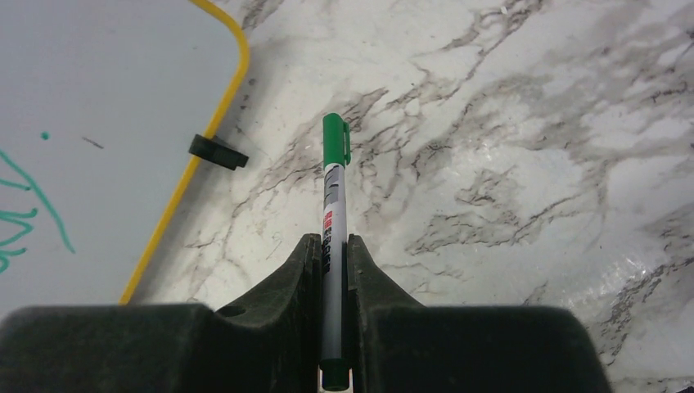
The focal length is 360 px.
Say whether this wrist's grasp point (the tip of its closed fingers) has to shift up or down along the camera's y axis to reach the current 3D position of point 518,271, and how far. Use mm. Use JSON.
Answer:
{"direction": "down", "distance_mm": 19}

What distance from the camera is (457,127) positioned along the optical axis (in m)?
0.203

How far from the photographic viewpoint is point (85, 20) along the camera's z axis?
181 mm

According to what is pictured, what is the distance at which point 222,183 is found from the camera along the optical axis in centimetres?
25.7

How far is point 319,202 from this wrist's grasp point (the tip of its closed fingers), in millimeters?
82

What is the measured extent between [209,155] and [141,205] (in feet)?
0.181

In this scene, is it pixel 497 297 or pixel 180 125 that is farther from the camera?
pixel 180 125

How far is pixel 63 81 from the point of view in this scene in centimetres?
18.6

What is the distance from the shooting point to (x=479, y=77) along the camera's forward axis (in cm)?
20.1

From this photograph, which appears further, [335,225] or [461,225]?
[461,225]

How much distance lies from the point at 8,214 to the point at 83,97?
8.0 centimetres

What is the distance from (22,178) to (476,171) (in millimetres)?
253

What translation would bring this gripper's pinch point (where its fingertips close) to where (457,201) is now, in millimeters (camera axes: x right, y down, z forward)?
(66, -17, 50)

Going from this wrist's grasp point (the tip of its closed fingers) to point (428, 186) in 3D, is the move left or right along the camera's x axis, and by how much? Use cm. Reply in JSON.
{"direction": "right", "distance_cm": 5.1}

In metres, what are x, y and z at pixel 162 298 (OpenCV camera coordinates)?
(-0.142, 0.075, 0.267)

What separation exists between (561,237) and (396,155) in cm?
9.9

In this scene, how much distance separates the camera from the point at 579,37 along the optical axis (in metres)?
0.185

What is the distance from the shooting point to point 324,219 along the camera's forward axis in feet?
0.499

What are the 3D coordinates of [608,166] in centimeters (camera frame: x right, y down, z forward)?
(12.9, -1.6, 17.6)

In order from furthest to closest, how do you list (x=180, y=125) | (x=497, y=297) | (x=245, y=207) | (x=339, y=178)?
(x=245, y=207) → (x=180, y=125) → (x=497, y=297) → (x=339, y=178)

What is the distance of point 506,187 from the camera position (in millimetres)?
191

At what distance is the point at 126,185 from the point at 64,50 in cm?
7.9

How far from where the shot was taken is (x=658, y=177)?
0.552 feet

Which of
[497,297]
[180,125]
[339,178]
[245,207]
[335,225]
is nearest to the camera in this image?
[335,225]

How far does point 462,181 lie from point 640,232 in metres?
0.086

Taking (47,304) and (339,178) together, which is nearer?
(339,178)

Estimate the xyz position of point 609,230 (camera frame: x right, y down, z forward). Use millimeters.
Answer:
(128, 16, 173)
